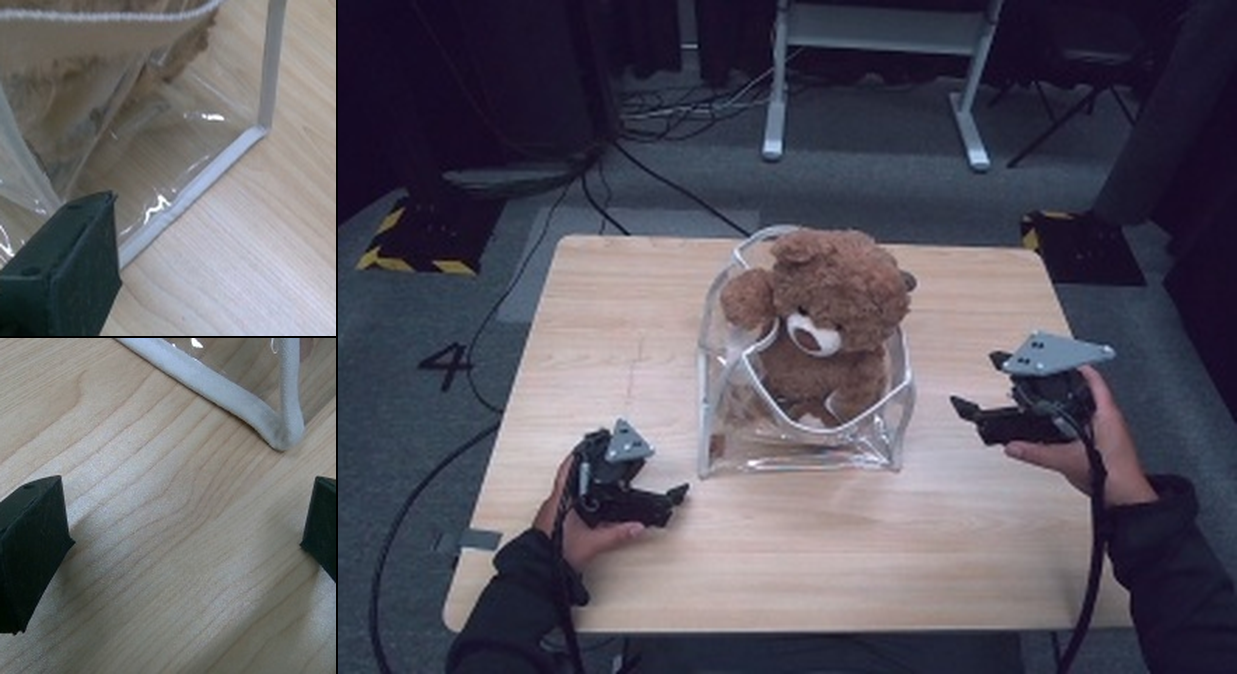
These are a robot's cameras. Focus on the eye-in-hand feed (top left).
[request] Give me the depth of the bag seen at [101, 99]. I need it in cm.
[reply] Approximately 19.3 cm.
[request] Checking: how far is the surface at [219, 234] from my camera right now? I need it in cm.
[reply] Approximately 26.9 cm.
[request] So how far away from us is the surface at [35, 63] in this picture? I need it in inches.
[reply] Approximately 5.5 in.
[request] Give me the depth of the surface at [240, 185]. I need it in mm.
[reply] Approximately 293 mm.
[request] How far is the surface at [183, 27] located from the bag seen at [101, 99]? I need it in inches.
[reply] Approximately 2.2 in.
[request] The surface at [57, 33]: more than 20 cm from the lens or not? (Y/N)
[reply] N.
